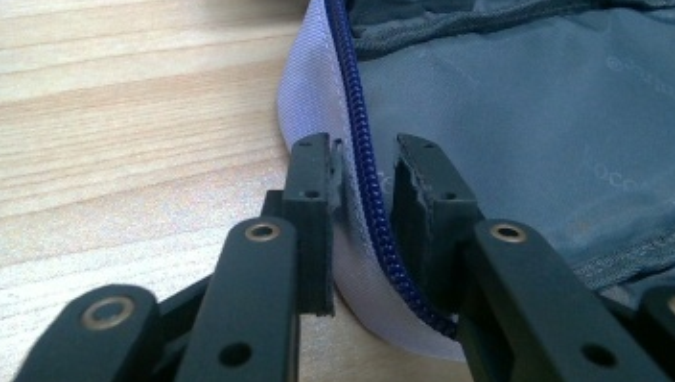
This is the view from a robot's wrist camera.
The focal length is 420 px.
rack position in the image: Not in this picture
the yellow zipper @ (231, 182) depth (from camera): No yellow zipper visible
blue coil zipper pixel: (365, 152)
